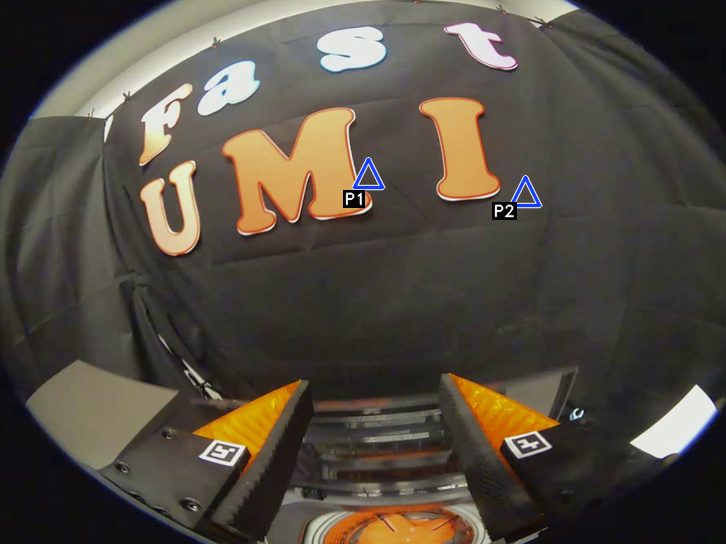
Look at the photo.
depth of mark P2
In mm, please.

581mm

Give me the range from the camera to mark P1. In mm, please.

623mm

